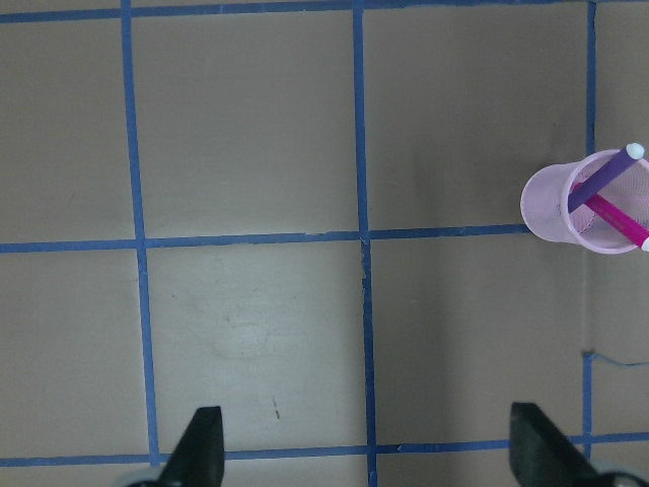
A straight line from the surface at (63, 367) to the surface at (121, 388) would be 3 inches long.
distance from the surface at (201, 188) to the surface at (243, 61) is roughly 6 inches
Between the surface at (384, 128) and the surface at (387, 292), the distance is 7 inches.
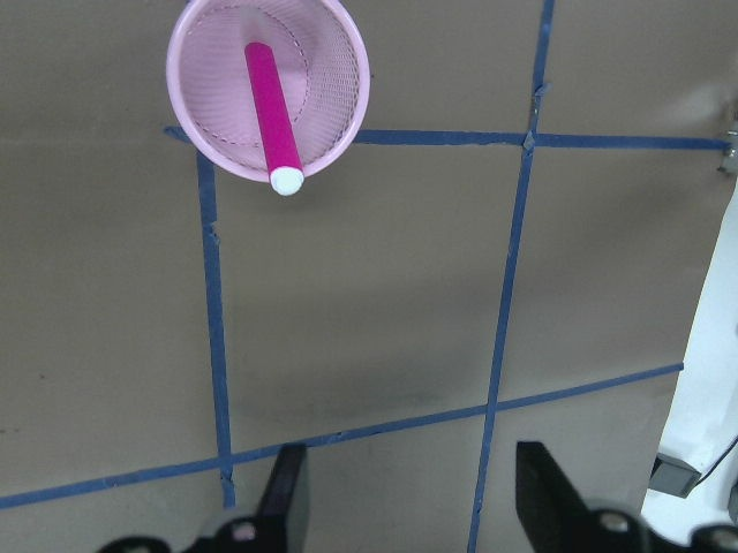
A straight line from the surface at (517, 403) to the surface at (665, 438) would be 15 inches long.
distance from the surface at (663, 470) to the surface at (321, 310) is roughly 23 inches
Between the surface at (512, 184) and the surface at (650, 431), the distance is 14 inches.
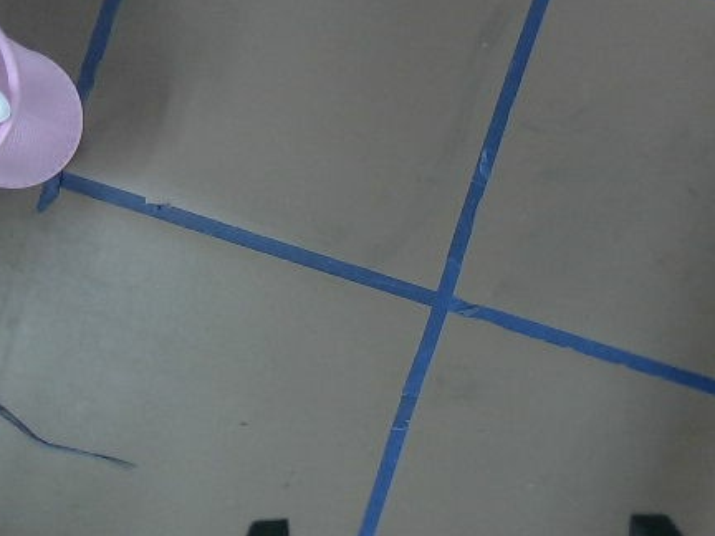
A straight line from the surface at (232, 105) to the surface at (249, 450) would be 8 inches long.
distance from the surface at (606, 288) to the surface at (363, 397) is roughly 7 inches
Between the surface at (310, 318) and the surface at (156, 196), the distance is 5 inches.
